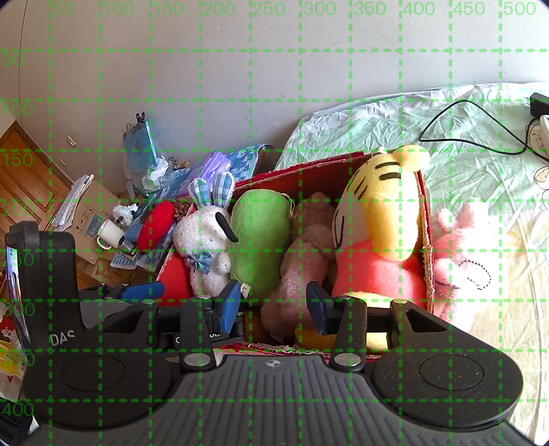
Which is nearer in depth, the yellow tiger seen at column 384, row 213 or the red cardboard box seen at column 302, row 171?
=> The yellow tiger.
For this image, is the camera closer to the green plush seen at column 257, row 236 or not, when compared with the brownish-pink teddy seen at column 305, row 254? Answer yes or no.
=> No.
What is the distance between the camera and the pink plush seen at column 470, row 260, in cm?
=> 16.9 cm.
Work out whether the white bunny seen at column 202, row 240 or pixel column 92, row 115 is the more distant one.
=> Pixel column 92, row 115.
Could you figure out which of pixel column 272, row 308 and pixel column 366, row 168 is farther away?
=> Pixel column 272, row 308.
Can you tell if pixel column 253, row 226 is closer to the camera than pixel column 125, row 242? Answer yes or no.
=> Yes.
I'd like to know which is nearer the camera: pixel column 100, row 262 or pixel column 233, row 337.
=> Pixel column 233, row 337.
